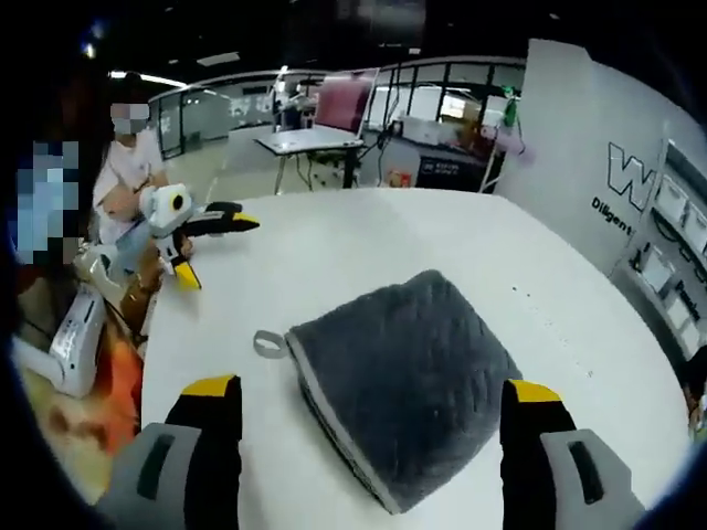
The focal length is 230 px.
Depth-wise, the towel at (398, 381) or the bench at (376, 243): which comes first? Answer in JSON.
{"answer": "towel"}
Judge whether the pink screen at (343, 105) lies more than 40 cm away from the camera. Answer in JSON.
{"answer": true}
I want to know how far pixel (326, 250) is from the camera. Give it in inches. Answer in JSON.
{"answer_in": 15.5}
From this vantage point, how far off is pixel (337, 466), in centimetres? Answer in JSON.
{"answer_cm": 15.3}
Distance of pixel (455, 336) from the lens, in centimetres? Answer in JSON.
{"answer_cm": 18.6}
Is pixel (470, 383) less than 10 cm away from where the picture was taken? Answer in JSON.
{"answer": false}
